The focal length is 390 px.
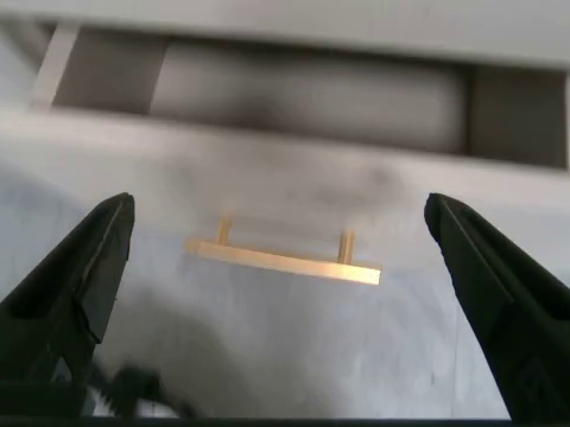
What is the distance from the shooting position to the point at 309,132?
0.398 metres

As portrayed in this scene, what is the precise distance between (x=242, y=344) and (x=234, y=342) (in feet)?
0.051

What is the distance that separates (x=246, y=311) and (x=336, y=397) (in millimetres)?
208

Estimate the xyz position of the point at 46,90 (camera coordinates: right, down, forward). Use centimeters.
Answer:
(-16.3, -8.5, 25.2)

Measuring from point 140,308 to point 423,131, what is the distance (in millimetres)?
575

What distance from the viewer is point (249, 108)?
40.1 cm

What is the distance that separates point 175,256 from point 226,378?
0.781 feet

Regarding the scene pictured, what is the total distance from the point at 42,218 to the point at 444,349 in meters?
0.785

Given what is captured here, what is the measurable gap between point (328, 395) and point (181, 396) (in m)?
0.256

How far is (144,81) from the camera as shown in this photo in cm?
38.5

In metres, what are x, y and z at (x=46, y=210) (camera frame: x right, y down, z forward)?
(-0.483, -0.006, 0.747)

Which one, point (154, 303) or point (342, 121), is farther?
point (154, 303)

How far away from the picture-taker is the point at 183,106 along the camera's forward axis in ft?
1.333

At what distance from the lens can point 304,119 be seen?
1.302ft

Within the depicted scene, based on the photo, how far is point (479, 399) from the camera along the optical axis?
0.626 m

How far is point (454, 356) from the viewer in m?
0.647

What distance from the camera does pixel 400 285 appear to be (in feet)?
2.248

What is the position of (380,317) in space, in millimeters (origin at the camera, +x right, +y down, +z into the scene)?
(161, 177, 673)

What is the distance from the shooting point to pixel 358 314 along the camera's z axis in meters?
0.677

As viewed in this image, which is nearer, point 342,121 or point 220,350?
point 342,121
